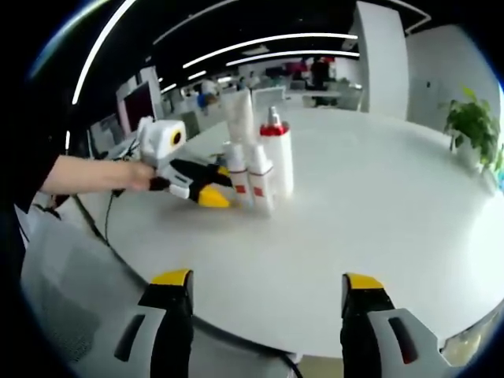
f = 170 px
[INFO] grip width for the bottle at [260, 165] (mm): 28
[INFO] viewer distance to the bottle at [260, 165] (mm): 208
